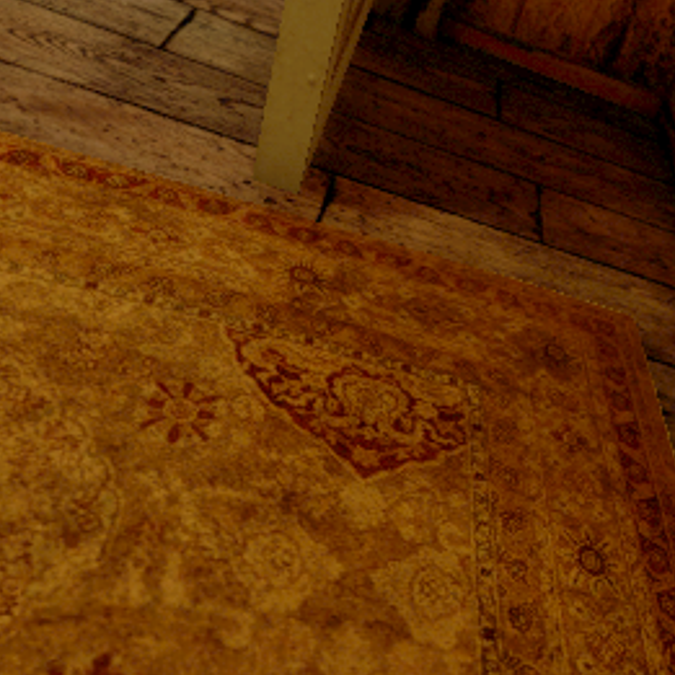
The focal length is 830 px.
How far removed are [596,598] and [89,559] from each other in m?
0.52

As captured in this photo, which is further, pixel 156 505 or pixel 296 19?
pixel 296 19

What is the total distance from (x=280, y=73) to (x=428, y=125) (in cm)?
58

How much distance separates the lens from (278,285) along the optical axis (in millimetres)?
1171

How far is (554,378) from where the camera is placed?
1.16 meters

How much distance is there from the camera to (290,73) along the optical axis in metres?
1.23

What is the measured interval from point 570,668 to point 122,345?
0.61 m

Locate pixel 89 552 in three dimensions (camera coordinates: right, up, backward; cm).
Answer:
(-22, -20, -79)

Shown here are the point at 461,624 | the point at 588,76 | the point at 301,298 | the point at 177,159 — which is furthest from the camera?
the point at 588,76

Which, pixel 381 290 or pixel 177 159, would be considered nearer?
pixel 381 290

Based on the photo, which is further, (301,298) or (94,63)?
(94,63)

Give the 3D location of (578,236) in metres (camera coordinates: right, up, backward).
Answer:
(0.47, 0.19, -1.55)

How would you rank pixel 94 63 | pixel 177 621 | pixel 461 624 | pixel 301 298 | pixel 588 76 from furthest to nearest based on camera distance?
pixel 588 76 > pixel 94 63 > pixel 301 298 > pixel 461 624 > pixel 177 621

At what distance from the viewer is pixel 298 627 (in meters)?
0.77

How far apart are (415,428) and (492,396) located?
14 centimetres

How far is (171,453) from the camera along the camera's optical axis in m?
0.90

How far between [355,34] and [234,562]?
1.24m

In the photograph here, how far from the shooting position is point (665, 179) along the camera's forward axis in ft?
6.22

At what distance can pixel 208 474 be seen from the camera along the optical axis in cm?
89

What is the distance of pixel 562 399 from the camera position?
3.69 ft

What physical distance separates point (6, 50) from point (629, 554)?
1.25 metres

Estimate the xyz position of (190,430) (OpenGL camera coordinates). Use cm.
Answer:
(-15, -10, -93)

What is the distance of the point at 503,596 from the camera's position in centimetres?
84
